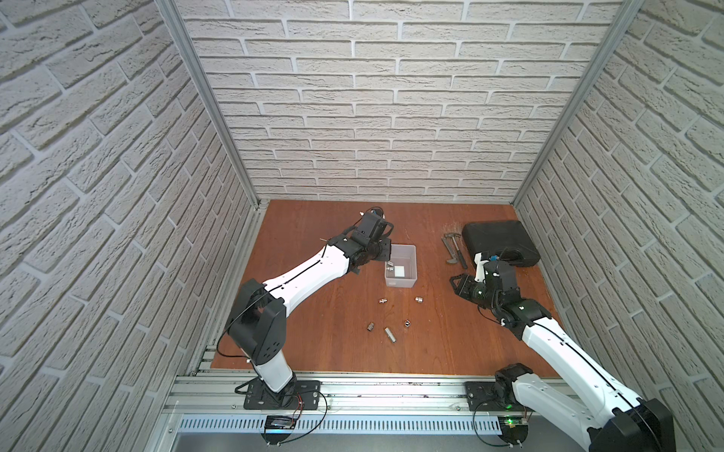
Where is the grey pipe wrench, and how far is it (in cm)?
(452, 260), 103.9 cm
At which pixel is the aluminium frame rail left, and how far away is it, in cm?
(259, 209), 123.2 cm
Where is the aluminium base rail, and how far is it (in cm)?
(405, 405), 74.8 cm
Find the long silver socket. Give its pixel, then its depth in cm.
(388, 332), 86.0 cm
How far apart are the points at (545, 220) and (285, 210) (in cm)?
107.1
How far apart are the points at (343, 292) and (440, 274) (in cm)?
35.8
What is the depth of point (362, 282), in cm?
97.6
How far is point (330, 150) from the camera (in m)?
1.064
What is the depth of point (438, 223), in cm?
115.7
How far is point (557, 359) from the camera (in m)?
0.496
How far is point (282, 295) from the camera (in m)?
0.472
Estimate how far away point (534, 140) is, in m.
1.029
